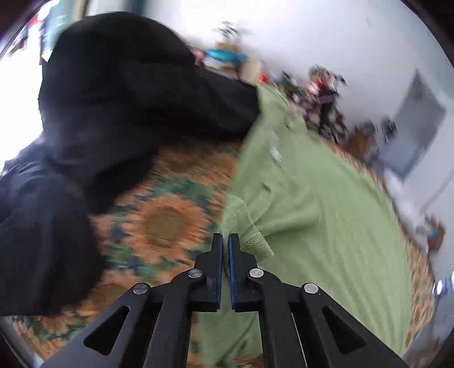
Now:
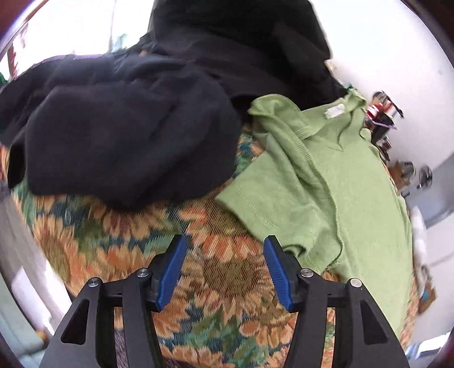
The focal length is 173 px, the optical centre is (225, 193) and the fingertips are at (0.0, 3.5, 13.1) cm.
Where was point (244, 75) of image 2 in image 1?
[106, 144]
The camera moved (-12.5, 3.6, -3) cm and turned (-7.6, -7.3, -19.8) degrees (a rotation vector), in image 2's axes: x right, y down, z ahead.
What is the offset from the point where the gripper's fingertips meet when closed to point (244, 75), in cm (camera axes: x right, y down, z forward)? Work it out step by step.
In image 1: (106, 144)
Lens distortion: too large to triangulate
Depth by eye ≈ 19.7 cm
Right of the camera ≈ 2.7 cm
Down from the camera ≈ -16.3 cm
From the fingertips = (right, down, depth) - fingertips = (2.7, -16.3, 19.7) - (0.0, 3.5, 13.1) = (2.7, -19.8, 6.6) cm
Between the fingers? no
